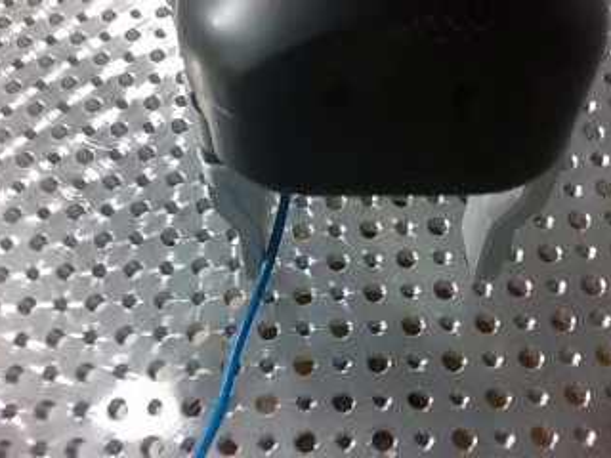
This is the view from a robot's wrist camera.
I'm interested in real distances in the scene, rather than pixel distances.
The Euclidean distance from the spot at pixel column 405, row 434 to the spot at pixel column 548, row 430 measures 2.0 in.
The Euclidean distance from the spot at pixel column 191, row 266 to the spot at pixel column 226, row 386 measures 2.1 in.
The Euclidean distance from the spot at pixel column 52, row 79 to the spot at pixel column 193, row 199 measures 4.1 in.
